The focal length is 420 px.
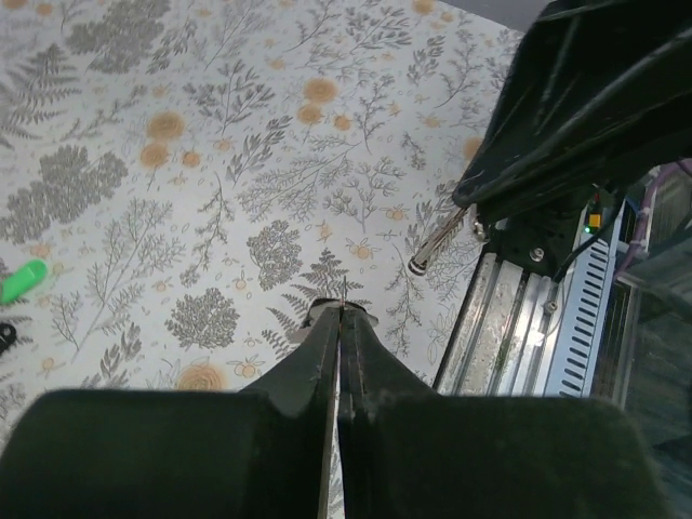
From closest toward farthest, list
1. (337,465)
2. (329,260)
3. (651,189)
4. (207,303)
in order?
(337,465), (207,303), (329,260), (651,189)

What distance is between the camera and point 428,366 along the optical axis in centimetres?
37.7

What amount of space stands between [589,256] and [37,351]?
53.2 centimetres

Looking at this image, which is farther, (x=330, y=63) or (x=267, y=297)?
(x=330, y=63)

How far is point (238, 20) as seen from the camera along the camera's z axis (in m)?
0.54

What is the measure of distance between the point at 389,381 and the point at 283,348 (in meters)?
0.30

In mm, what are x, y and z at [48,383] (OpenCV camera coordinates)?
(-247, 97, 342)

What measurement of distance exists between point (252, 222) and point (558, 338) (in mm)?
318

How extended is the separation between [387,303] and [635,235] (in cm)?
29.0

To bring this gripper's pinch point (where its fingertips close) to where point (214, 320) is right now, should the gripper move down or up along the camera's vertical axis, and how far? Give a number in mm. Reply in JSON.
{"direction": "down", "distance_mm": 31}

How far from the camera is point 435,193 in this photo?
0.46m

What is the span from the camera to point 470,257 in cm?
42.7

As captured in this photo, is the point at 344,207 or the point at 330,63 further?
the point at 330,63

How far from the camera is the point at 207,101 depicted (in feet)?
1.58

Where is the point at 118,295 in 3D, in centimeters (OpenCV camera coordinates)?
(-20.8, 2.8, 37.7)

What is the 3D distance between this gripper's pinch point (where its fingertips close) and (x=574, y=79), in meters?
0.12

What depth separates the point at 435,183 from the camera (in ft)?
1.51

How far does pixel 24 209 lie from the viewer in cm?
40.4

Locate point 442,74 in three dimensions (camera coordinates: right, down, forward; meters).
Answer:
(0.121, -0.244, 0.535)

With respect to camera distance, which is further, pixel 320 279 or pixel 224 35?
pixel 224 35

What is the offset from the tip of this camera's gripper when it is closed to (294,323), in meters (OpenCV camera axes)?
(-0.045, 0.035, 0.232)

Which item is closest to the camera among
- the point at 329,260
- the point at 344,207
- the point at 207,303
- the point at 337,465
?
the point at 337,465

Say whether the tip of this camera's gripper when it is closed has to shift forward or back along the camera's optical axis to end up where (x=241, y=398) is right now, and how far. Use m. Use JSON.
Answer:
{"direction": "back", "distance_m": 0.116}

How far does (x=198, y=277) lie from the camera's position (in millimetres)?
392

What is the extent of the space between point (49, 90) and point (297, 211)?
0.32 m

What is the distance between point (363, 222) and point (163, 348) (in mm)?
222

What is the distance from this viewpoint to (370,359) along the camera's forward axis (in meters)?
0.09
